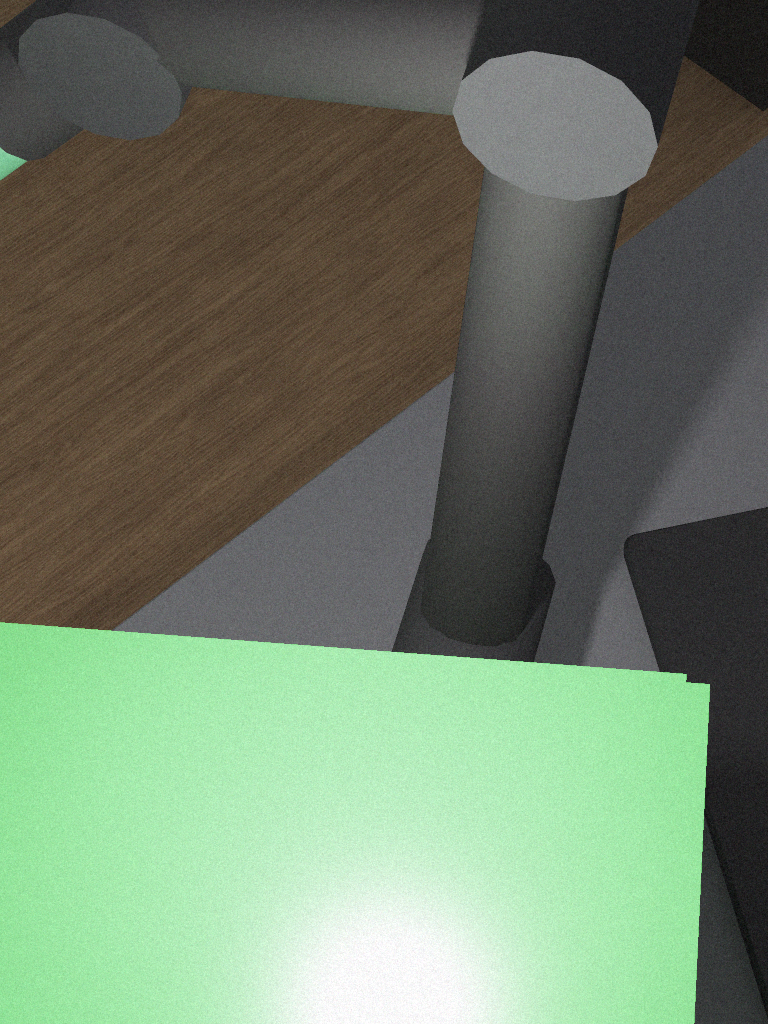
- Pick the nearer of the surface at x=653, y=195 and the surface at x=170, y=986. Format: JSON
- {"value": "surface at x=170, y=986"}
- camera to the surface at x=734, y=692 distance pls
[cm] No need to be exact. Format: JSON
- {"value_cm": 118}
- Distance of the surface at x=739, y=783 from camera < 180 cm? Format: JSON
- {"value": true}
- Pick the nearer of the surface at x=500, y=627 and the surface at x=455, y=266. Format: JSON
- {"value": "surface at x=500, y=627"}
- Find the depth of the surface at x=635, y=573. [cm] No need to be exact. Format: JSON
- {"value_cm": 123}
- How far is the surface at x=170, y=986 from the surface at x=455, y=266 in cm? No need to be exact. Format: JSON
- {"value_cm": 183}
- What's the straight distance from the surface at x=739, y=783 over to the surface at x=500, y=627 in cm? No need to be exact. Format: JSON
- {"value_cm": 24}
